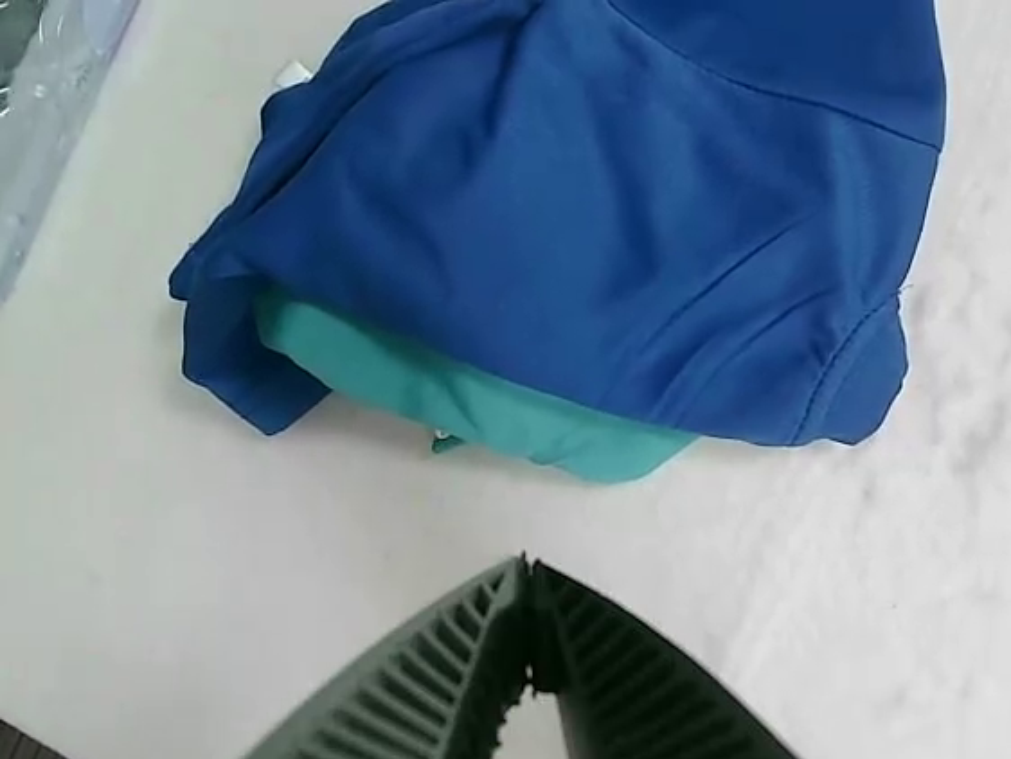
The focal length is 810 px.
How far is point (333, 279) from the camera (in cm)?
24.6
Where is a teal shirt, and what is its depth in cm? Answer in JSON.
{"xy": [486, 405], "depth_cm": 26.9}
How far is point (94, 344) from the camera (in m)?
0.355
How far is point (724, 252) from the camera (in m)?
0.257
